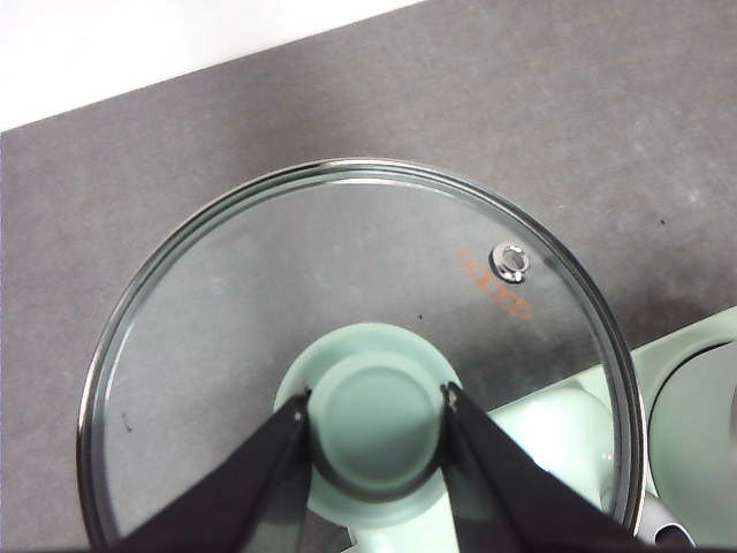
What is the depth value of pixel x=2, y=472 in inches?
Approximately 14.5 in.
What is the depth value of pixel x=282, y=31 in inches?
Approximately 19.2 in.
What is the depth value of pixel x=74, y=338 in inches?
Approximately 15.8 in.
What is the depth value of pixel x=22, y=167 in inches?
Approximately 17.5 in.
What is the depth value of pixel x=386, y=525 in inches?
Approximately 4.2 in.
